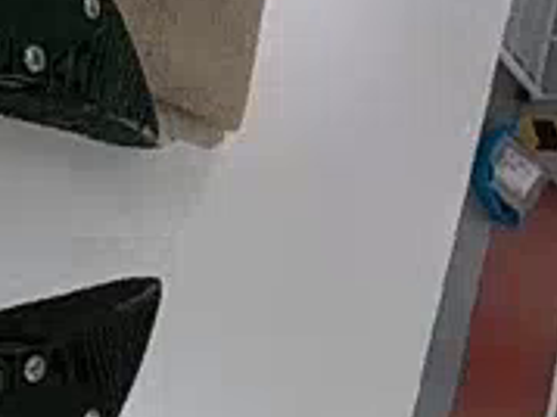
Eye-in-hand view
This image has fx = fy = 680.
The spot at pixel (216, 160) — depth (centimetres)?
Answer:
37.9 cm.
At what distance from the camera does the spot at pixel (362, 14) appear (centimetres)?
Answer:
45.4 cm.
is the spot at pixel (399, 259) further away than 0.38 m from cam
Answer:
Yes.
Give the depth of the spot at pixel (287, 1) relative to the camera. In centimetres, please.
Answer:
40.7 cm.
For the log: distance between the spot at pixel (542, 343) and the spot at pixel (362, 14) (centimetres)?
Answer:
252.1 cm.
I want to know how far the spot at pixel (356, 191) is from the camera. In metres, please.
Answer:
0.463 m.
